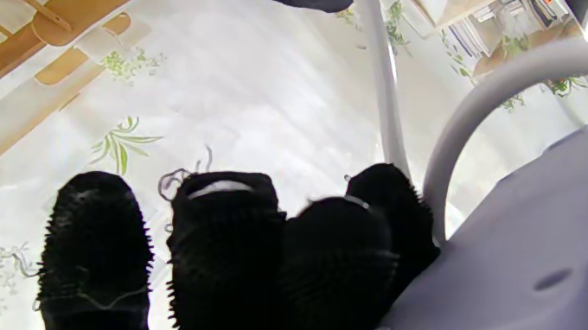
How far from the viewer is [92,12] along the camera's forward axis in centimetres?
64.8

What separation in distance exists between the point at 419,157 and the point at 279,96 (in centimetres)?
26.7

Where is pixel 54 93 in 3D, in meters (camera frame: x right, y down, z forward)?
(-0.279, -0.081, 0.592)

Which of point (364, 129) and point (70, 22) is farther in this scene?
point (364, 129)

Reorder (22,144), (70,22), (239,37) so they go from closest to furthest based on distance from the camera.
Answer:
(22,144) → (70,22) → (239,37)

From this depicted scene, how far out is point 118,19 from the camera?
2.161ft

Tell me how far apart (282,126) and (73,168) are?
27.4 centimetres

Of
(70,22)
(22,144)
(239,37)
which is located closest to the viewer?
(22,144)

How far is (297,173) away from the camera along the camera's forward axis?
0.676 metres

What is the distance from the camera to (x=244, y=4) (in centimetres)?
75.0

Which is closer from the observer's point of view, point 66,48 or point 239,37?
point 66,48

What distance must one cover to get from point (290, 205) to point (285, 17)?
0.313 m

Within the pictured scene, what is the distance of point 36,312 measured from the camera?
50.2 cm

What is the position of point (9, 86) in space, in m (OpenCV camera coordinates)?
(-0.321, -0.087, 0.577)

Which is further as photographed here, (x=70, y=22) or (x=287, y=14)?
(x=287, y=14)

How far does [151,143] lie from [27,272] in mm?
200

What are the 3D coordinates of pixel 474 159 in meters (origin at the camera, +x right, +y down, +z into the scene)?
(0.346, -0.010, 0.882)

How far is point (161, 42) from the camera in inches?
26.37

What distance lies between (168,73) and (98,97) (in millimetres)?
94

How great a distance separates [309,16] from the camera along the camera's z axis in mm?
800

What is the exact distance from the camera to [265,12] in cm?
76.3

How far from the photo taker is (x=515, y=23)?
1.121 m

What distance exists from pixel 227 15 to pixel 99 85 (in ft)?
0.720
